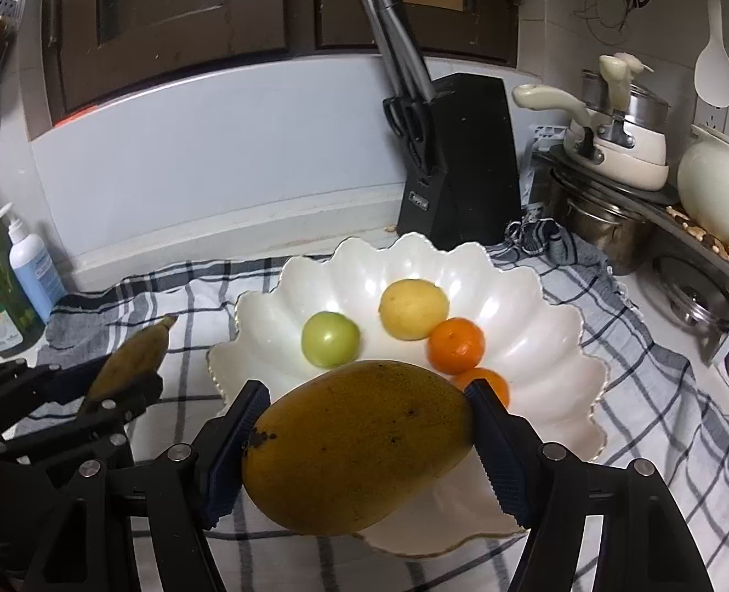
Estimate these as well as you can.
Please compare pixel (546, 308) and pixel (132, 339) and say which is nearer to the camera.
pixel (132, 339)
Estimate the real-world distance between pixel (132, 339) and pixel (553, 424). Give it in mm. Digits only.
288
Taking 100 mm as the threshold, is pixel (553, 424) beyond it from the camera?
yep
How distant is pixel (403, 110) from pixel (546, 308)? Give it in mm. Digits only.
249
